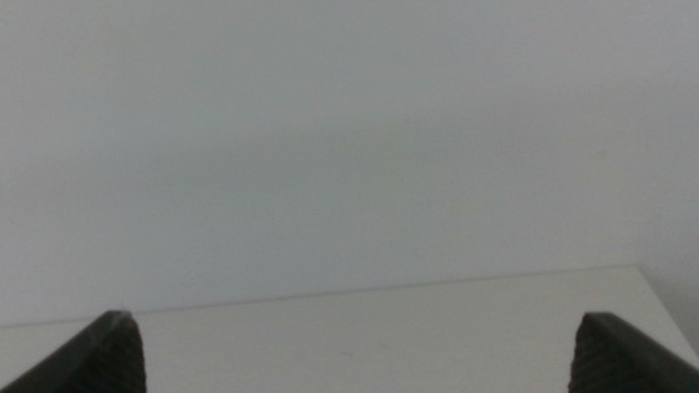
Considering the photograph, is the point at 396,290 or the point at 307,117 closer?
the point at 307,117

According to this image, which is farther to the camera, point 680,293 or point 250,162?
point 680,293

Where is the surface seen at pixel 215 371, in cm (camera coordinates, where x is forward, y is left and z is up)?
(58.4, 10.9, -14.3)

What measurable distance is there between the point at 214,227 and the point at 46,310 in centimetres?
19.3

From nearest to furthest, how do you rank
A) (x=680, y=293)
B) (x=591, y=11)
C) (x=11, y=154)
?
(x=591, y=11) → (x=11, y=154) → (x=680, y=293)

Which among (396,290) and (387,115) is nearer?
(387,115)

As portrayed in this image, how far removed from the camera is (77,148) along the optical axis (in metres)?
0.615

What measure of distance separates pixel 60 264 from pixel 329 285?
25.5 centimetres

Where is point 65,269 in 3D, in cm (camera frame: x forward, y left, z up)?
(67.1, 27.0, -6.9)

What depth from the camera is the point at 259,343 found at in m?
0.614

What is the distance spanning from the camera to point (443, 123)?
60.7 centimetres

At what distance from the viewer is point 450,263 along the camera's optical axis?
0.666m

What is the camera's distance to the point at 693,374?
97 mm

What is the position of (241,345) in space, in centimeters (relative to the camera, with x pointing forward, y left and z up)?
(61.3, 9.3, -12.7)

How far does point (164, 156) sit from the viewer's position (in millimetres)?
620

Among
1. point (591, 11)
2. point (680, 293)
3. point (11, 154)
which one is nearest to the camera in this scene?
point (591, 11)

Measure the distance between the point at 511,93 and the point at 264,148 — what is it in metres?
0.214

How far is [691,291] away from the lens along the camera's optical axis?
0.679 m

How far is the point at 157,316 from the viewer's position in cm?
65.6

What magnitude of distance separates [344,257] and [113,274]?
0.723 feet

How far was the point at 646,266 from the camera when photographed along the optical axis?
0.668m

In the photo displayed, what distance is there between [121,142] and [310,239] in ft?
0.622

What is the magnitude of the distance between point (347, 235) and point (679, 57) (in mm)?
314
